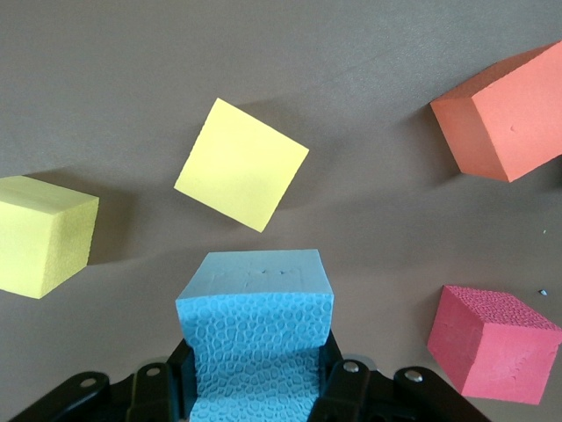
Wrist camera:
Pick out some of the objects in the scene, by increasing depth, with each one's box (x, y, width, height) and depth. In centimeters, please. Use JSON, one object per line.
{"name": "yellow sticky note", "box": [175, 98, 133, 134], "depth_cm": 20.4}
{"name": "orange foam cube", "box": [431, 41, 131, 141], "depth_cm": 20.6}
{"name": "yellow foam cube", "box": [0, 176, 98, 123], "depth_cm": 21.0}
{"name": "pink foam cube", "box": [428, 286, 134, 118], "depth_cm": 23.6}

